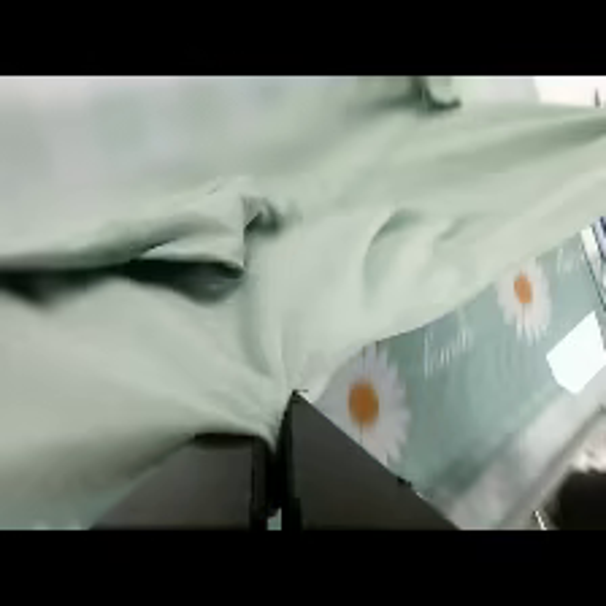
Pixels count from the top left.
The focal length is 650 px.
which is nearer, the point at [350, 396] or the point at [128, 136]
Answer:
The point at [128, 136]
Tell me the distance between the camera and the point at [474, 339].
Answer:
704 millimeters
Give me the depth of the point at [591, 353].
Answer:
834 millimeters
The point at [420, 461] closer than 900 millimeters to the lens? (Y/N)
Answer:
Y
